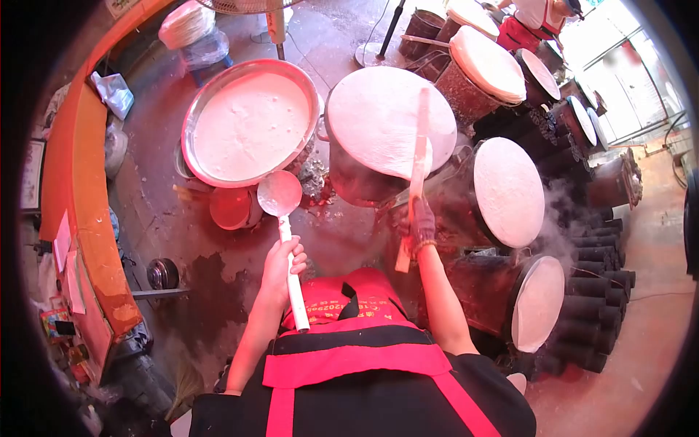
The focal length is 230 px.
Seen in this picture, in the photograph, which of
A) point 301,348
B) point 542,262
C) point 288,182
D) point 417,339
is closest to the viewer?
point 301,348

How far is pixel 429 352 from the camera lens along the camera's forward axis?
0.833 ft

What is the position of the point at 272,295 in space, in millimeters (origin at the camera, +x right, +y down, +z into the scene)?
(-141, 112, 318)

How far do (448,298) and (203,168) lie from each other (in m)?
0.817

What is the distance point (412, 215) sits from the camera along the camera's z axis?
1.662 feet

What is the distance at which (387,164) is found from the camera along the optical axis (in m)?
0.541

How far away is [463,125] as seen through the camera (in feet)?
3.124

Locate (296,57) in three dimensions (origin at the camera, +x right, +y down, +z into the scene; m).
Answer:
(-0.523, -1.321, 1.350)

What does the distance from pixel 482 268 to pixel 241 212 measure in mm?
1148

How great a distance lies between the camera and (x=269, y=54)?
127.0cm

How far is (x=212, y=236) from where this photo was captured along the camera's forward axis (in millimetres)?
1137

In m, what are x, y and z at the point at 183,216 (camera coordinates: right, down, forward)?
(-1.118, -0.047, 1.074)

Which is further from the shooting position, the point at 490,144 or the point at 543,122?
the point at 543,122

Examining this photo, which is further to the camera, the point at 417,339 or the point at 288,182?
the point at 288,182

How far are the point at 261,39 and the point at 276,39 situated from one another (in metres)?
1.125

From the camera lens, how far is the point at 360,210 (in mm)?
1346

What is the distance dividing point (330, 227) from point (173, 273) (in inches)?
41.52

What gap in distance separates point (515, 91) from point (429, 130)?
0.468 m

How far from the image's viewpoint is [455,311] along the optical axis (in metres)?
0.393

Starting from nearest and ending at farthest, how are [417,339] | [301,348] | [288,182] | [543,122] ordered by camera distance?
[301,348], [417,339], [288,182], [543,122]

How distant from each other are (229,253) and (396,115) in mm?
1178

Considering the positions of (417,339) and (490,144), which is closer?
(417,339)

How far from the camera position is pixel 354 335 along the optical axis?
0.283m
